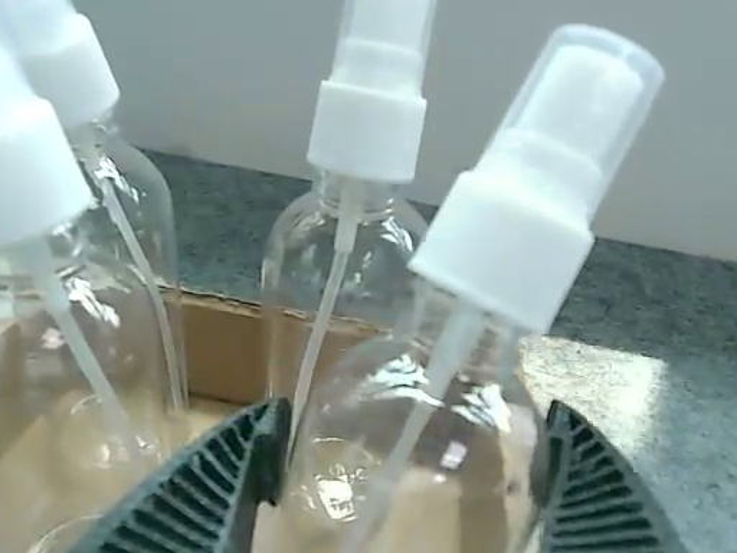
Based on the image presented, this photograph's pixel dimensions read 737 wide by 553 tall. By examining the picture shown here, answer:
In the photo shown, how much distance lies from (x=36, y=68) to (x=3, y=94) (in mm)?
39

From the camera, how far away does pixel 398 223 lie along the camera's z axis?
0.137 m

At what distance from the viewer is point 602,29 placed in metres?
0.299

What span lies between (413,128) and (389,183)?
1.2 cm

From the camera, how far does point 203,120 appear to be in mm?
362

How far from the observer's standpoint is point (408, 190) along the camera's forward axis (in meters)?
0.361

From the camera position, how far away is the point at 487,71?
1.045ft

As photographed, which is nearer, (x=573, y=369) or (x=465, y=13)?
(x=573, y=369)

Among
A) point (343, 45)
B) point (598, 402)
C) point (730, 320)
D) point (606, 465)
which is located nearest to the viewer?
point (606, 465)

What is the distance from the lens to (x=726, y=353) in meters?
0.279

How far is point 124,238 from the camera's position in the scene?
0.522 ft

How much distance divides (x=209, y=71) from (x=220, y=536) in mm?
302

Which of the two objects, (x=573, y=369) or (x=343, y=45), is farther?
(x=573, y=369)

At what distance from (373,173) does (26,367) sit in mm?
72

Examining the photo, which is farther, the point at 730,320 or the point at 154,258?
the point at 730,320

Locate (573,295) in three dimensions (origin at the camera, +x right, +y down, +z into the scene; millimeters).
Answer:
(94, 9, 302)

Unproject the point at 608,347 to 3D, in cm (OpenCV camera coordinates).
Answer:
(9.9, 3.0, 27.2)

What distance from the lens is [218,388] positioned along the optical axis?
0.218m

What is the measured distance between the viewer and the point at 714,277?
331 mm

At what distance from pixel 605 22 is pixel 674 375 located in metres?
0.158

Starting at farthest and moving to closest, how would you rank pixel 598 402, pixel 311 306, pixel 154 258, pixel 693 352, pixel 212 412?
pixel 693 352, pixel 598 402, pixel 212 412, pixel 154 258, pixel 311 306

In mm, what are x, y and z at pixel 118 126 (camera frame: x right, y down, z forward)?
(-145, -87, 375)

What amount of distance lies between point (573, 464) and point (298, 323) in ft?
0.229
